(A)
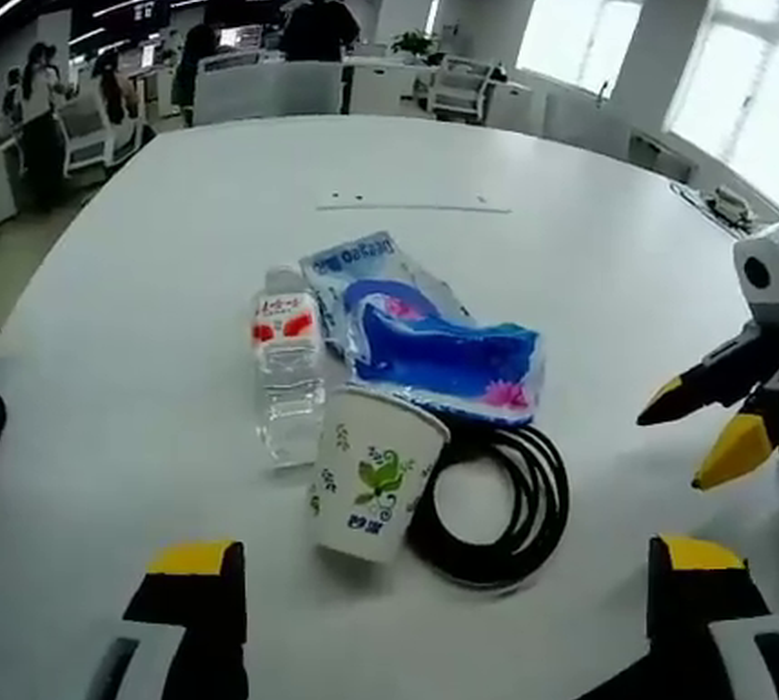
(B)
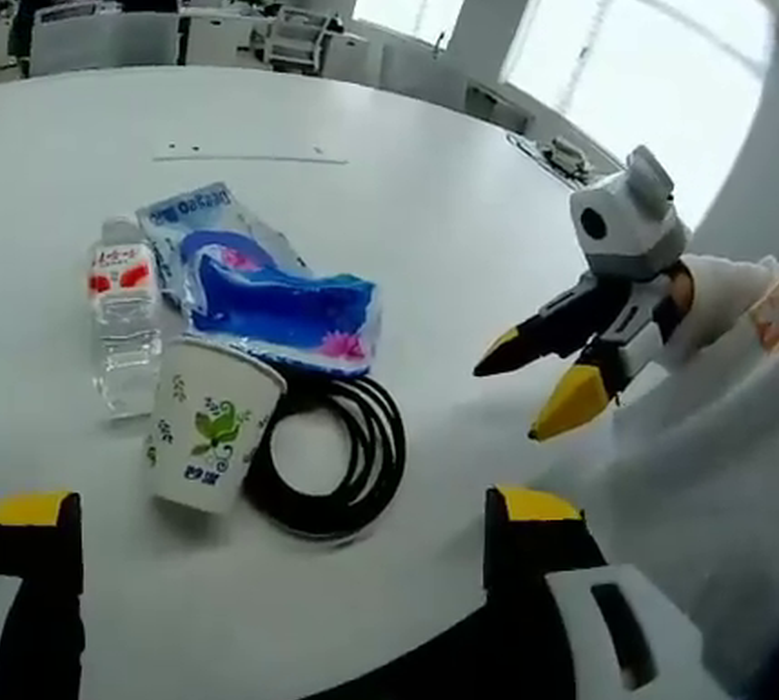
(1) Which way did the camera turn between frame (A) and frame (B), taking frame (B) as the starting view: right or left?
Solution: left
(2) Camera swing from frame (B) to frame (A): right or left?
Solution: left
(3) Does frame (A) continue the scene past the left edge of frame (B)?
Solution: yes
